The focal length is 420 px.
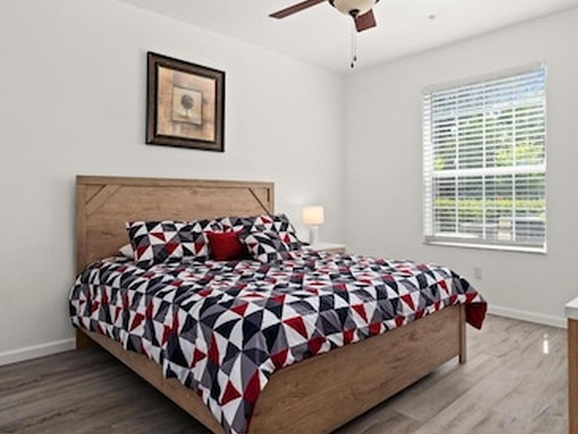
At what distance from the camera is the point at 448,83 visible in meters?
4.31

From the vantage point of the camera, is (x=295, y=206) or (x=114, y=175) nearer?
(x=114, y=175)

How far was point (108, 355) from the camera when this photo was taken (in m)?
2.95

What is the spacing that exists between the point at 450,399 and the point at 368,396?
0.58 meters

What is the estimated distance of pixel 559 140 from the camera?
12.0ft

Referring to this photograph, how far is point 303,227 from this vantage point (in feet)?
16.0

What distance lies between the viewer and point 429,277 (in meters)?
2.57

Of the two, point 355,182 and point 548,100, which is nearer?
point 548,100

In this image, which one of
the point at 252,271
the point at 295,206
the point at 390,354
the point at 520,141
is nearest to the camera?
the point at 390,354

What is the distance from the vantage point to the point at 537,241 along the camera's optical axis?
386 cm

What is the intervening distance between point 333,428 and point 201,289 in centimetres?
88

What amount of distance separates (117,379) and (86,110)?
1968mm

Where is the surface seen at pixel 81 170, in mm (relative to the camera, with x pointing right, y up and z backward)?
(-1590, 360, -3103)

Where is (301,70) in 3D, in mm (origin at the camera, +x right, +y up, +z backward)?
(133, 1701, -4797)

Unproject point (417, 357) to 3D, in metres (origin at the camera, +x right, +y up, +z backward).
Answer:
(0.72, -0.80, -2.45)

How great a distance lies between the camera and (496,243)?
162 inches

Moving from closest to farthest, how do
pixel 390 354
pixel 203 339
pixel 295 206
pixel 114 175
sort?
pixel 203 339 < pixel 390 354 < pixel 114 175 < pixel 295 206

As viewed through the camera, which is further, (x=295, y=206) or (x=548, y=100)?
(x=295, y=206)

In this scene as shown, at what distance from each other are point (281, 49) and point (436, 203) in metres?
2.34

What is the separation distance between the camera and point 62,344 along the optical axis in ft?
9.88

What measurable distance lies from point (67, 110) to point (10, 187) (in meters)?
0.69

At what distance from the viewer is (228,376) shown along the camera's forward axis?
1.60 metres

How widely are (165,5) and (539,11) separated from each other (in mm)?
3131
